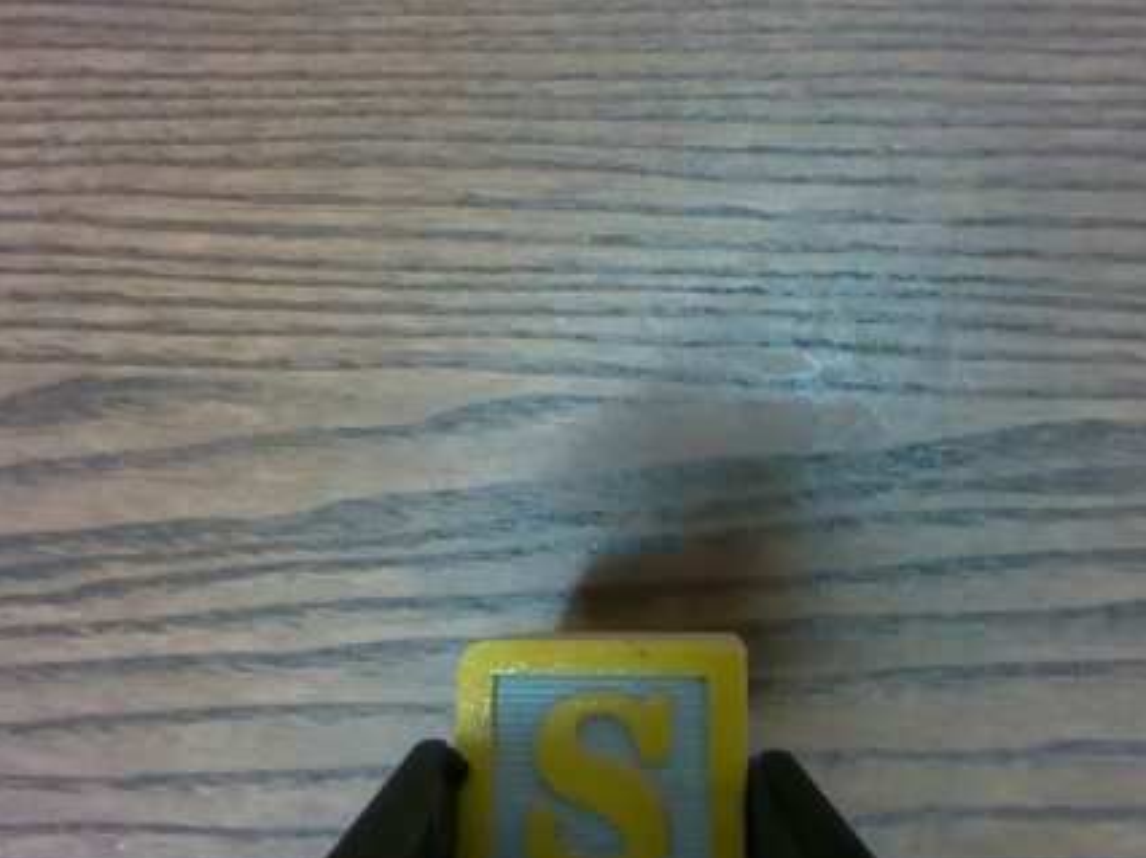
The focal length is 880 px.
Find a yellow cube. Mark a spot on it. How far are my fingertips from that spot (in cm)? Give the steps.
Where the fingertips would meet: at (630, 795), depth: about 9.5 cm
Yellow cube: at (601, 716), depth: about 8.7 cm
Ahead = object depth - fingertip depth = 8.7 - 9.5 = -0.8 cm
Right of the fingertips: about -0.3 cm
Down from the fingertips: about -1.1 cm
Distance = sqrt(ahead^2 + right^2 + down^2) = sqrt((-0.8)^2 + (-0.3)^2 + (-1.1)^2) = 1.4 cm
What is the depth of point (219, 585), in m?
0.142
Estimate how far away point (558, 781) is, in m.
0.086
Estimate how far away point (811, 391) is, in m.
0.135
